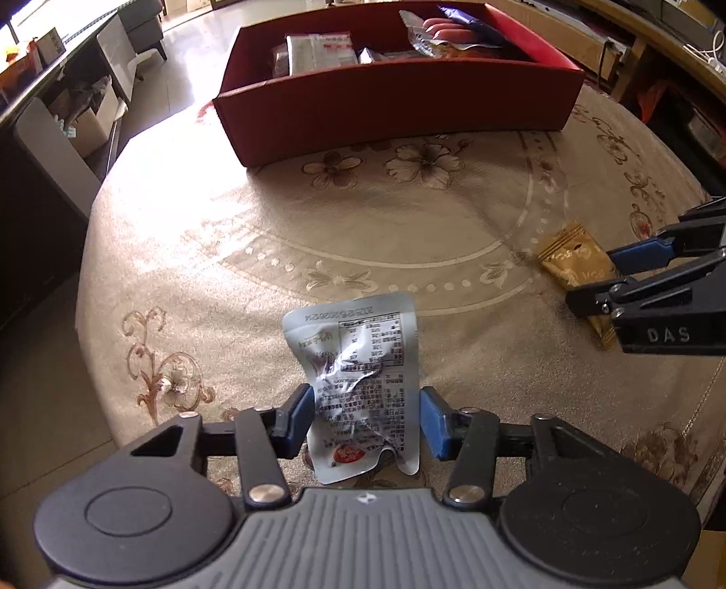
distance camera to the spot at pixel (247, 146): 21.6 cm.
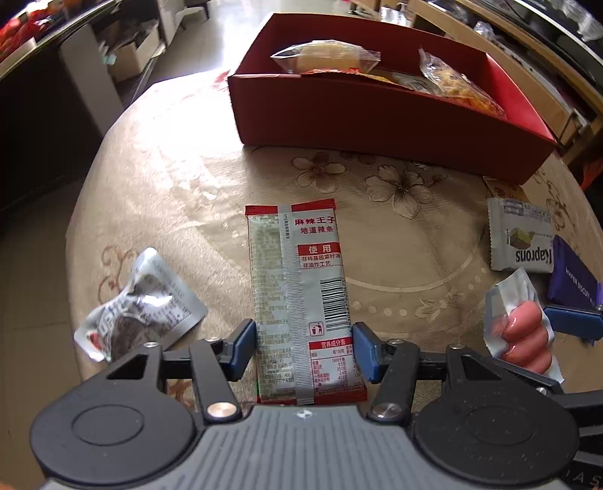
distance camera to the long silver-and-red spicy snack packet seen at (300, 298): 14.7 cm.
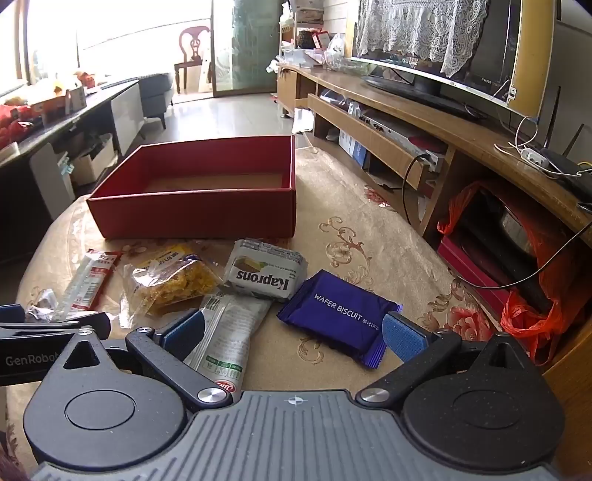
distance camera to the grey-white pouch seen at (226, 340): 21.6 cm.
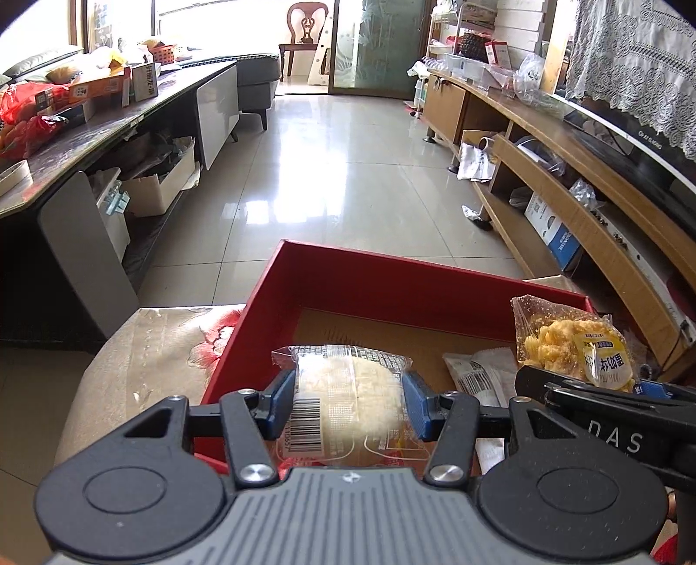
distance camera to the pale round cake seen at (348, 391): 13.8 cm.
